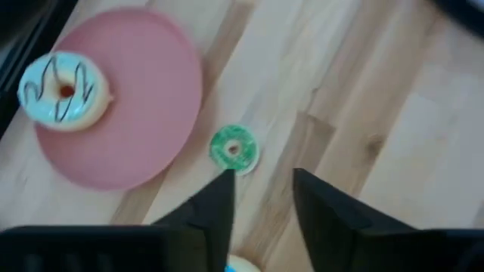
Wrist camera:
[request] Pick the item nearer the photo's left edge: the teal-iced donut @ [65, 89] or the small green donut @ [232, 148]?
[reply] the teal-iced donut
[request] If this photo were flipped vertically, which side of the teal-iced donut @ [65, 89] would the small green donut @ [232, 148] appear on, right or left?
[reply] right
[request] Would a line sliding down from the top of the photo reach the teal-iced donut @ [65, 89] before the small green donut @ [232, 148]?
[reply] yes
